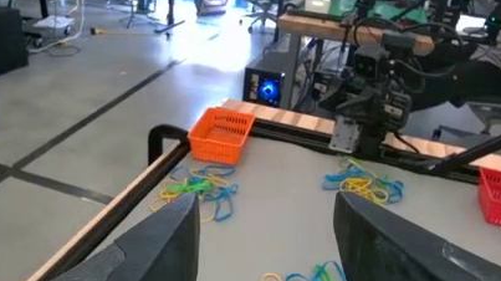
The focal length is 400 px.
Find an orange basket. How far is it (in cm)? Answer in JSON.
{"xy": [224, 149], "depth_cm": 80.0}
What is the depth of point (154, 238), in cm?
7.7
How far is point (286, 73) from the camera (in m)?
2.311
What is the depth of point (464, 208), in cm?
74.7
